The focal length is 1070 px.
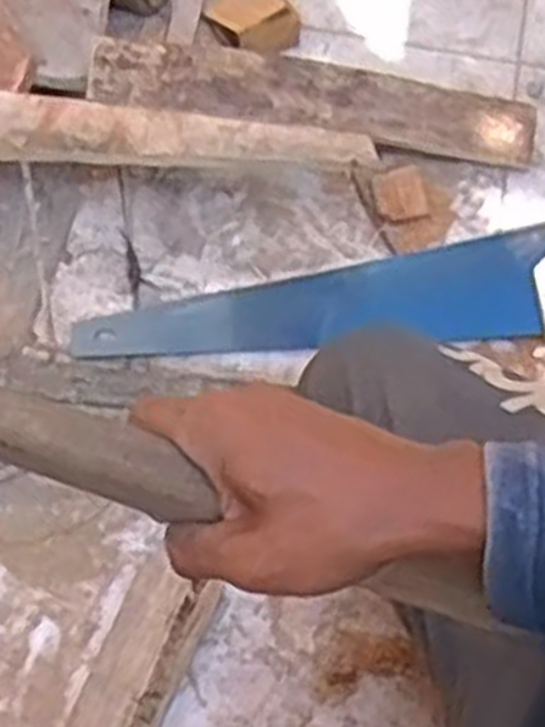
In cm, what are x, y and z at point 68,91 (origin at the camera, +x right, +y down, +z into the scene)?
(-18.2, -24.3, 95.7)

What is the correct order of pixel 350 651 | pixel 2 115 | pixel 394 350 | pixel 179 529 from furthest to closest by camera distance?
pixel 2 115 > pixel 350 651 > pixel 394 350 > pixel 179 529

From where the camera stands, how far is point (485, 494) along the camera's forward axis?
1.227 feet

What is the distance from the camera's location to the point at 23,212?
0.971m

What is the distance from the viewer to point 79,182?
98.4cm

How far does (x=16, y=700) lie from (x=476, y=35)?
0.751 metres

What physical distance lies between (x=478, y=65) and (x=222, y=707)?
2.151 feet

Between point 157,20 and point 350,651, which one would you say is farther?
point 157,20

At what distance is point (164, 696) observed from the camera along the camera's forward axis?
0.773 meters

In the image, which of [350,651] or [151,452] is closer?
[151,452]

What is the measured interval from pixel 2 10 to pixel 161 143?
215 millimetres

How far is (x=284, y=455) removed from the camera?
1.275 feet

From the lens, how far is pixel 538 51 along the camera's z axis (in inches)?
41.73

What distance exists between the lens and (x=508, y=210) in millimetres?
976

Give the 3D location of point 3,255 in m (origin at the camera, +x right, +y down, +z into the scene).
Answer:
(-0.240, -0.096, 0.960)

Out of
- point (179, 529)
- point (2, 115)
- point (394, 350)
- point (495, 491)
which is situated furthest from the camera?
point (2, 115)

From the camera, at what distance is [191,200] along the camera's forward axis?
97.8 cm

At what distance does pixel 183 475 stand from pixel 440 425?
290mm

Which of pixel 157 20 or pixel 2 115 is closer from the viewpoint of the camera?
pixel 2 115

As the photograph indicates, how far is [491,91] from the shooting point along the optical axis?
3.426ft

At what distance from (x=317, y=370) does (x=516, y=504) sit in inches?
13.64

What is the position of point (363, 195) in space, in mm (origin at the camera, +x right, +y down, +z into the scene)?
(83, -154, 976)

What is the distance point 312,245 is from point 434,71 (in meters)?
0.246
